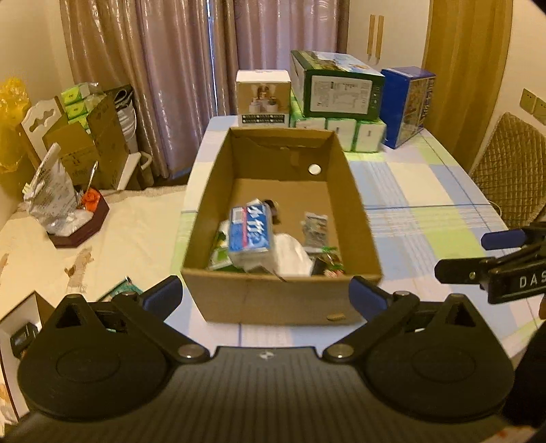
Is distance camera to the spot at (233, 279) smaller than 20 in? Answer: yes
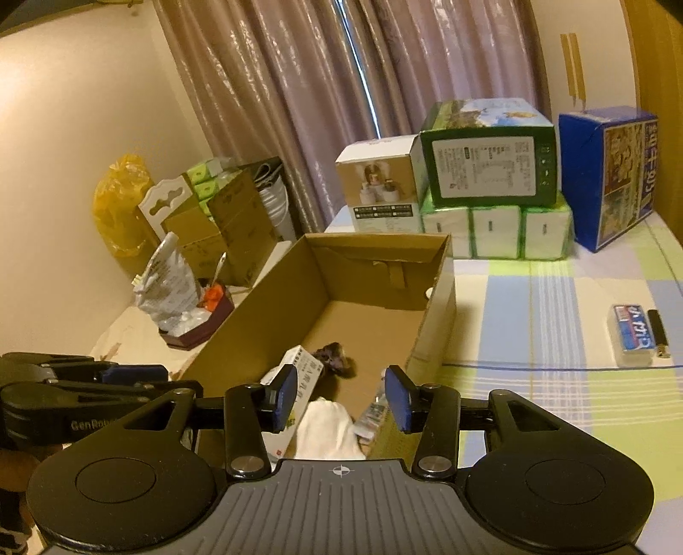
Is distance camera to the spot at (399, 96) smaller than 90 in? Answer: yes
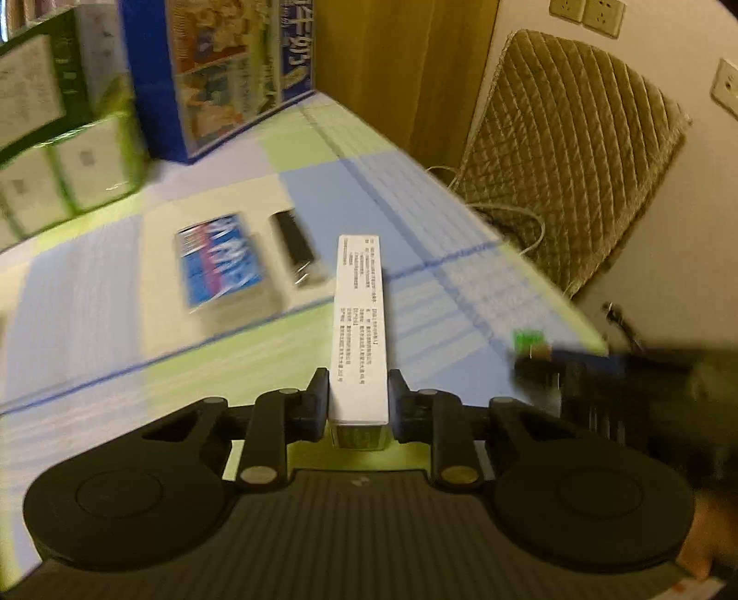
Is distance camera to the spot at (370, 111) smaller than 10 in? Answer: no
